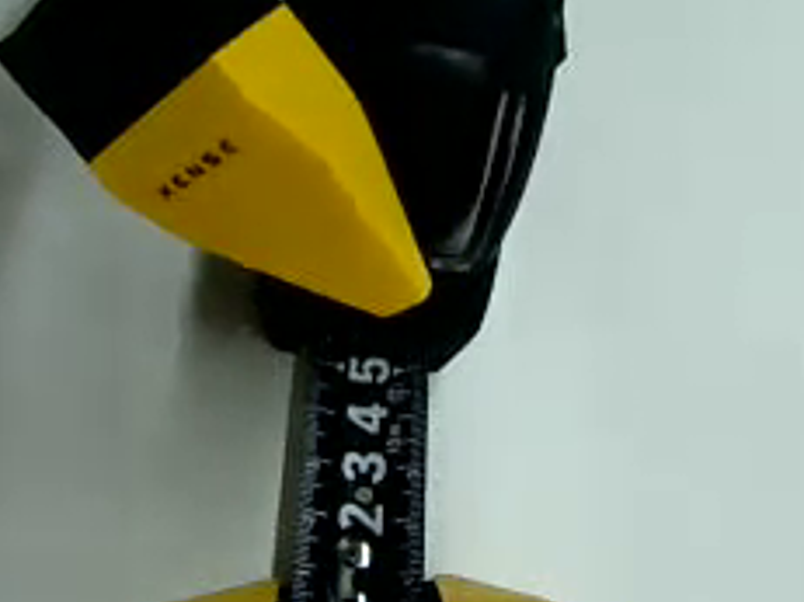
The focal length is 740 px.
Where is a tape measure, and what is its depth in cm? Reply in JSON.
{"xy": [360, 405], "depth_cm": 12.8}
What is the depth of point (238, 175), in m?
0.086
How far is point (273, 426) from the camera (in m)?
0.144
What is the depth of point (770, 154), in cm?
20.0
